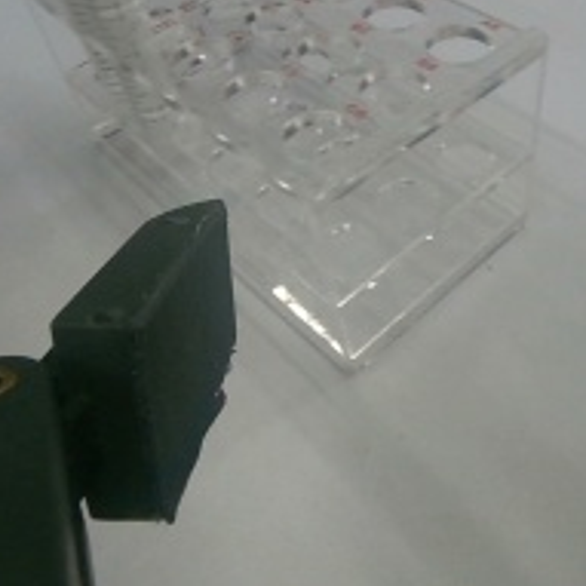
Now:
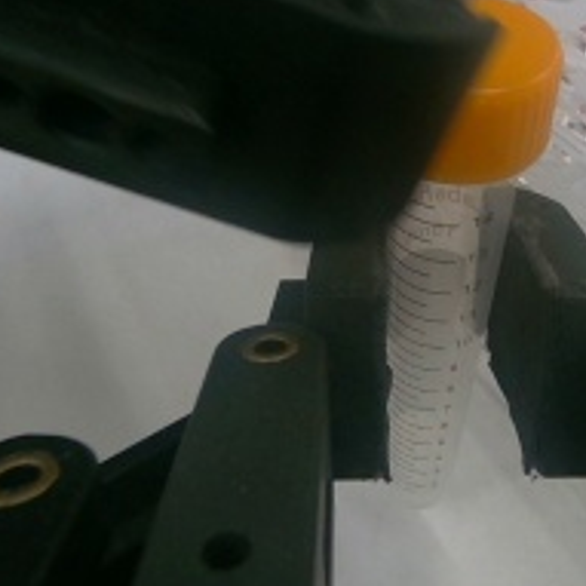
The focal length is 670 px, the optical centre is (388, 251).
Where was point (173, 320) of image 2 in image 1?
out of view
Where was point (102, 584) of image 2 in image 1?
on the gripper
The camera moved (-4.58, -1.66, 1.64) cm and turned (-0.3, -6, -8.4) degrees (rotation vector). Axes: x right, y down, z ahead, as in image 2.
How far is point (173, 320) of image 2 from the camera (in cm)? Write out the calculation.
Same point in image 1: out of view, so can't triangulate
Depth ≈ 20.7 cm
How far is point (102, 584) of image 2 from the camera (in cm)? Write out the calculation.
Same point in image 1: it moves with the camera, so can't triangulate
Depth ≈ 6.0 cm
